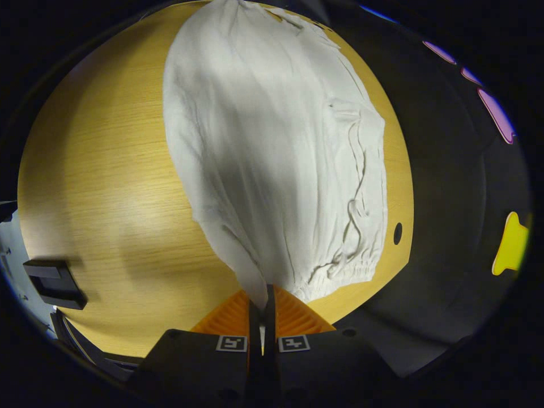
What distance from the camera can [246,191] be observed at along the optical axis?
0.502 ft

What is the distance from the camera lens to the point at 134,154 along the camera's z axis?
12.0 cm

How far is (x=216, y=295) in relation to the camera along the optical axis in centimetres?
15.5

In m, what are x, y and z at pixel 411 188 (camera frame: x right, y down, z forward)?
(0.378, -0.049, 0.383)

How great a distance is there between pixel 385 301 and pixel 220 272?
0.572 meters

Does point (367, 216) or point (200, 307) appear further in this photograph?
point (367, 216)

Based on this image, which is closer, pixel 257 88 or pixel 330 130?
pixel 257 88

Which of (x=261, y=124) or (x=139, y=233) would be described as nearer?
(x=139, y=233)

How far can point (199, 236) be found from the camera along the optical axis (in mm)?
150

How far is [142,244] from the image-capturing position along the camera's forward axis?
12.5 cm

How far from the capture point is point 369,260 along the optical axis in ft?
0.811

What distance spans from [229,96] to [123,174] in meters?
0.127

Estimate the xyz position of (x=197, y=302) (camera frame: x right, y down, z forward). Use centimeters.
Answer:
(-7.2, 11.2, 14.6)

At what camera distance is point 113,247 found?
0.362 feet

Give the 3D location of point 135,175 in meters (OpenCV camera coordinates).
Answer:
(-0.116, -0.029, 0.122)

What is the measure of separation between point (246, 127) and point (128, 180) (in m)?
0.119

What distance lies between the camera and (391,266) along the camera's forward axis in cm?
33.5

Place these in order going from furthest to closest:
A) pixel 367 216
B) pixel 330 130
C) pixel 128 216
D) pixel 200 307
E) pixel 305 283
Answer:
1. pixel 367 216
2. pixel 330 130
3. pixel 305 283
4. pixel 200 307
5. pixel 128 216

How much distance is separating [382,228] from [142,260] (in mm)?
335

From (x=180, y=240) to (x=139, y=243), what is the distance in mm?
39

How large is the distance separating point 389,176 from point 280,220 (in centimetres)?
29.1

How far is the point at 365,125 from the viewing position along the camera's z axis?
0.250m

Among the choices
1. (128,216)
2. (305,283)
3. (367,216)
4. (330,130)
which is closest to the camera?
(128,216)
